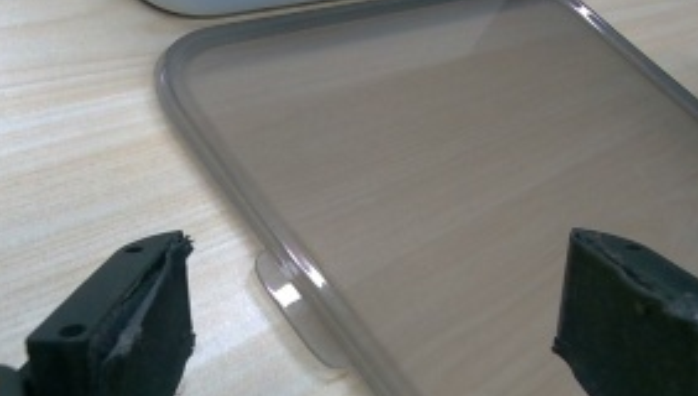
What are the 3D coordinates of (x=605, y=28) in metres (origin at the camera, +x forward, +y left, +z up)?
(0.382, -0.178, 0.117)

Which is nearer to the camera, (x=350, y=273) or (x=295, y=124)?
(x=350, y=273)

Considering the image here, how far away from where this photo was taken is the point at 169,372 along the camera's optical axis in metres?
0.085

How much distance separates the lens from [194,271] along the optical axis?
0.528 ft

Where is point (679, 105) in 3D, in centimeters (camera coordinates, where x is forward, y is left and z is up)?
(35.5, -21.4, 6.0)

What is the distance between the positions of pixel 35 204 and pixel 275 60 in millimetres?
117

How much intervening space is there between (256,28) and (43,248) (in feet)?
0.439

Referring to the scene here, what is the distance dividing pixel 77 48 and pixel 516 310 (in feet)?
0.619

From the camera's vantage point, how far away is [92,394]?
0.208 ft

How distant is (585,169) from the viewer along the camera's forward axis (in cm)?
27.0

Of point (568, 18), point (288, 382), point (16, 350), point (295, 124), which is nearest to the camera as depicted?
point (16, 350)

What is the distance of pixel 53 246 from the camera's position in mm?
150

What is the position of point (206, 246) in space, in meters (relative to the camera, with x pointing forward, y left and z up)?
(0.168, 0.045, -0.015)

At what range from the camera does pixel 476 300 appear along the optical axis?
0.193 metres

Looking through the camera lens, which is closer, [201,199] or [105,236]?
[105,236]

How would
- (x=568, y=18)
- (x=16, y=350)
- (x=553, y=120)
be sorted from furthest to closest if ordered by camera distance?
(x=568, y=18) > (x=553, y=120) > (x=16, y=350)

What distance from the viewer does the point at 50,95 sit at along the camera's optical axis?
0.181 m

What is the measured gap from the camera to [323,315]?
16.7cm

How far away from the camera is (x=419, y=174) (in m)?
0.223

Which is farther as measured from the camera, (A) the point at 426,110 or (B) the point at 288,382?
(A) the point at 426,110

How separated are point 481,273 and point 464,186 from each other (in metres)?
0.042

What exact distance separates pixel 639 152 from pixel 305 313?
8.90 inches

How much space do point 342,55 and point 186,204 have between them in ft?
0.383
